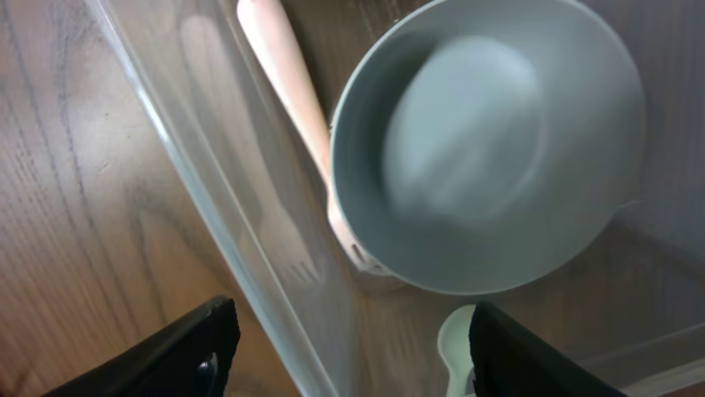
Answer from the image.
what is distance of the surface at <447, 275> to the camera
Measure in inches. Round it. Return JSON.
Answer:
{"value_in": 7}
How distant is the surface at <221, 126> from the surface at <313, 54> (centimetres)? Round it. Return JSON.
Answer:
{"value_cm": 6}
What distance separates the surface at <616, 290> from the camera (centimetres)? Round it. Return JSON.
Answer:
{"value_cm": 23}
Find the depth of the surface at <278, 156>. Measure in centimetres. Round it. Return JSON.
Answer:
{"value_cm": 20}
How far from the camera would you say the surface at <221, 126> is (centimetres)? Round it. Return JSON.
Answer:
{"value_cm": 20}
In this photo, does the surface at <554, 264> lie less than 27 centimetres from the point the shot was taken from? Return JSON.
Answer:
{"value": true}
